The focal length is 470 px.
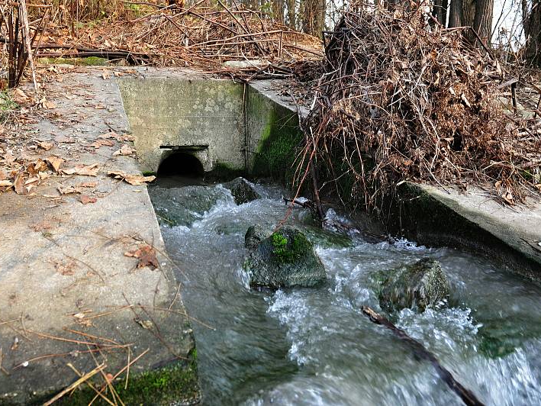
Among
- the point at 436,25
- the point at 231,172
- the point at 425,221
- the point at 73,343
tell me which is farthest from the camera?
the point at 231,172

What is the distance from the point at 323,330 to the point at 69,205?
5.99 ft

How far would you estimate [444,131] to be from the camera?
4.30m

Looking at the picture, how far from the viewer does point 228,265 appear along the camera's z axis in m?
3.81

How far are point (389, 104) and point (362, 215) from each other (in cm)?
109

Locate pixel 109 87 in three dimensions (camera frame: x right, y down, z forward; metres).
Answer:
(-2.21, -1.59, 6.36)

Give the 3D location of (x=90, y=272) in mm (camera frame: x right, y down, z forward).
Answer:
(-895, 347, 2301)

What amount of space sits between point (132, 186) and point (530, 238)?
2.87m

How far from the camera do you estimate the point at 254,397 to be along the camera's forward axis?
2.30m

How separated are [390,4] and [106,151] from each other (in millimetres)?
3474

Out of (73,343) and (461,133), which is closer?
(73,343)

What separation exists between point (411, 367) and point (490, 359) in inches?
21.8

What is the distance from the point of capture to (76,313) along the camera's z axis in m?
2.00

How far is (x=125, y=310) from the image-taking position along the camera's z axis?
204 centimetres

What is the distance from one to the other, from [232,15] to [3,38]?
389 centimetres

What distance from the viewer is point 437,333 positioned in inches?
119

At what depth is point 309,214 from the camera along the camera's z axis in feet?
16.2

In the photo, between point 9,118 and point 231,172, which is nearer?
point 9,118

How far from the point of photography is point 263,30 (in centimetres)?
892

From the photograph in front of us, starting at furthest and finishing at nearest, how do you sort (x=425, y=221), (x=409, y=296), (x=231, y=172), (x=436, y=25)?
(x=231, y=172) > (x=436, y=25) > (x=425, y=221) > (x=409, y=296)

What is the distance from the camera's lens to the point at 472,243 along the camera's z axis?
3609 mm

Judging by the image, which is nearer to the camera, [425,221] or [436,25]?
[425,221]

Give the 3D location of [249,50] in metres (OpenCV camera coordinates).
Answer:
(-0.39, -2.89, 8.86)
